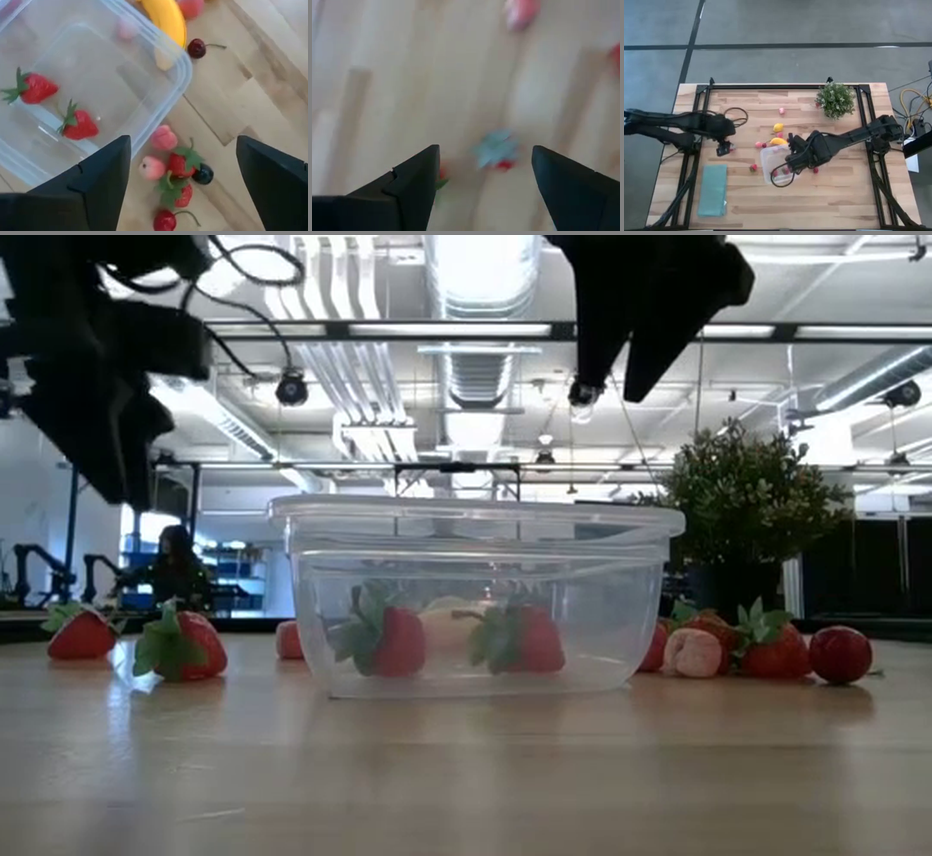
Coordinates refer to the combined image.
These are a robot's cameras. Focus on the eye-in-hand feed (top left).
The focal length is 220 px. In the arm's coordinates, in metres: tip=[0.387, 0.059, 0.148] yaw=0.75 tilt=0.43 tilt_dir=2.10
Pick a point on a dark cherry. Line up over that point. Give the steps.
Dark cherry: at (198, 49)
Spot straight below the gripper: (166, 131)
Gap right in the image ≈ 0.038 m
Gap up in the image ≈ 0.095 m
Image right, in the arm's axes = (cos(yaw), sin(yaw)) = (cos(0.75), sin(0.75)) = (0.732, 0.682)
Image up, in the arm's axes = (-sin(yaw), cos(yaw)) = (-0.682, 0.732)
Move = gap right * image right + gap up * image up = 0.038 * (0.732, 0.682) + 0.095 * (-0.682, 0.732) = (-0.037, 0.095) m
Goal = tip + move = (0.387, 0.059) + (-0.037, 0.095) = (0.350, 0.154) m
Distance to move = sqrt((-0.037)^2 + 0.095^2) = 0.102 m
Lined up already (within 0.02 m)? 0.102 >= 0.02, so no
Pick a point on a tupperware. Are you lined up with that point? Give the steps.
Tupperware: at (60, 87)
Spot straight below the gripper: (166, 131)
Gap right in the image ≈ -0.118 m
Gap up in the image ≈ 0.050 m
Image right, in the arm's axes = (cos(yaw), sin(yaw)) = (cos(0.75), sin(0.75)) = (0.732, 0.682)
Image up, in the arm's axes = (-sin(yaw), cos(yaw)) = (-0.682, 0.732)
Move = gap right * image right + gap up * image up = -0.118 * (0.732, 0.682) + 0.050 * (-0.682, 0.732) = (-0.120, -0.044) m
Goal = tip + move = (0.387, 0.059) + (-0.120, -0.044) = (0.267, 0.015) m
Distance to move = sqrt((-0.120)^2 + (-0.044)^2) = 0.128 m
Lined up (within 0.02 m)? 0.128 >= 0.02, so no
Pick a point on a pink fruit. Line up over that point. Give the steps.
Pink fruit: at (189, 2)
Spot straight below the gripper: (166, 131)
Gap right in the image ≈ 0.027 m
Gap up in the image ≈ 0.148 m
Image right, in the arm's axes = (cos(yaw), sin(yaw)) = (cos(0.75), sin(0.75)) = (0.732, 0.682)
Image up, in the arm's axes = (-sin(yaw), cos(yaw)) = (-0.682, 0.732)
Move = gap right * image right + gap up * image up = 0.027 * (0.732, 0.682) + 0.148 * (-0.682, 0.732) = (-0.081, 0.127) m
Goal = tip + move = (0.387, 0.059) + (-0.081, 0.127) = (0.306, 0.186) m
Distance to move = sqrt((-0.081)^2 + 0.127^2) = 0.151 m
Lined up already (within 0.02 m)? 0.151 >= 0.02, so no
